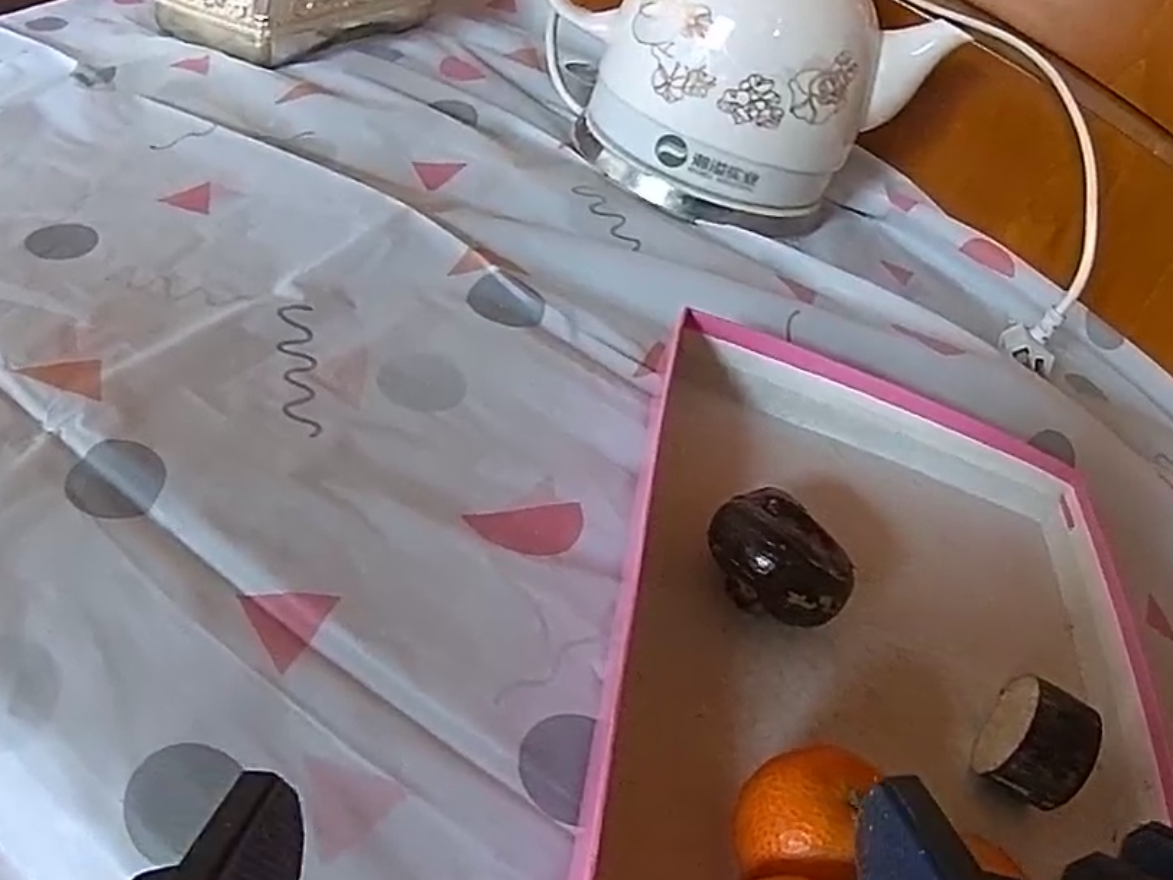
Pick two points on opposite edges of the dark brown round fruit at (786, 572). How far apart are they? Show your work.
Physical size ≈ 4.5 cm
Opposite edges: (721, 504), (830, 618)
Apparent size = √((830 - 721)² + (618 - 504)²) = 158 px
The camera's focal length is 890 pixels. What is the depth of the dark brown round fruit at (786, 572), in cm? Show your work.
Distance = focal length × physical size / apparent size = 890 × 4.5 / 158 = 25.3 cm
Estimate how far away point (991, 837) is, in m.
0.232
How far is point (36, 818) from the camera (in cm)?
17.1
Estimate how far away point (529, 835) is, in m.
0.198
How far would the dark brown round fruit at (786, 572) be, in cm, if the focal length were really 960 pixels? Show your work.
Distance = focal length × physical size / apparent size = 960 × 4.5 / 158 = 27.3 cm
